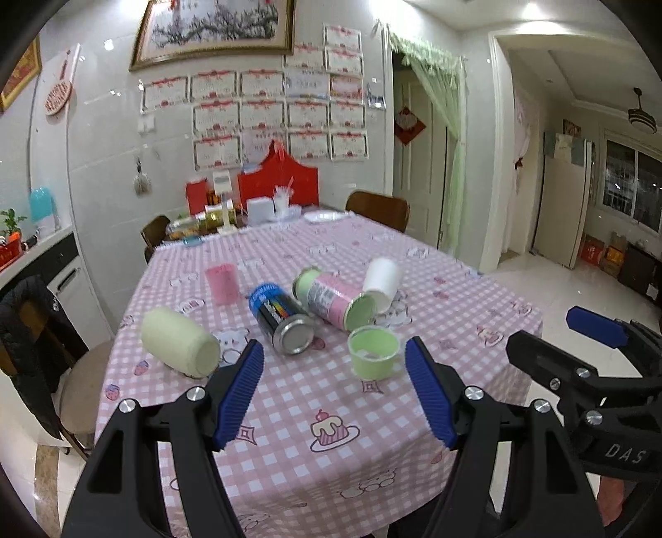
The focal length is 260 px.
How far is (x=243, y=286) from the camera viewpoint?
52.7 cm

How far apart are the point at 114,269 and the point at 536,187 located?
4.240 meters

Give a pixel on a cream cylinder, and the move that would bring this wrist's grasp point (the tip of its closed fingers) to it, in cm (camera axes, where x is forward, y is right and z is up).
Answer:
(180, 342), offset (13.6, -18.7, -4.5)

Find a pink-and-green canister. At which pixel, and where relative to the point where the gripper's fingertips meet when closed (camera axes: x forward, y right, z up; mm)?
(335, 302), offset (235, 4, -2)

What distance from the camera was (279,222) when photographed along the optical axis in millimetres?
989

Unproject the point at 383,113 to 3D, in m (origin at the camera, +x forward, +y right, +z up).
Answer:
(1.492, 0.355, 1.139)

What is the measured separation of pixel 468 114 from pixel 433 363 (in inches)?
101.33

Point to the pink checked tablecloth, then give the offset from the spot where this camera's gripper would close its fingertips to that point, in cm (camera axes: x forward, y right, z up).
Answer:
[339, 455], offset (7.6, 0.7, -14.2)

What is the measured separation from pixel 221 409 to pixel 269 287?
12.76 inches

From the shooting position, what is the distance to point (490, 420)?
59 millimetres

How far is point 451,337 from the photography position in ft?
1.193

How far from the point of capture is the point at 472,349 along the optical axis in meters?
0.337

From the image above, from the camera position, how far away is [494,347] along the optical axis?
1.091 ft

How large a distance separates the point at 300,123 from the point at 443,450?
1.579m

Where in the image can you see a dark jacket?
(33,348)

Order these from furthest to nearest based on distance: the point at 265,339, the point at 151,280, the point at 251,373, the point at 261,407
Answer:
the point at 151,280, the point at 265,339, the point at 261,407, the point at 251,373

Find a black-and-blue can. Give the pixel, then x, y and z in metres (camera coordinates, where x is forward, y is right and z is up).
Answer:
(281, 317), at (0.320, -0.065, -0.052)

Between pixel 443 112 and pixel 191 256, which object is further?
pixel 443 112

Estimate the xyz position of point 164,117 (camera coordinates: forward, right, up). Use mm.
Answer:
(931, -891, 847)

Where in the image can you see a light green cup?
[373, 357]

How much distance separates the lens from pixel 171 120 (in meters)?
0.957

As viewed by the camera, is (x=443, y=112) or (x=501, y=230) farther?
(x=501, y=230)

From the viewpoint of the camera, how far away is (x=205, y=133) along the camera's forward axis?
3.568 feet
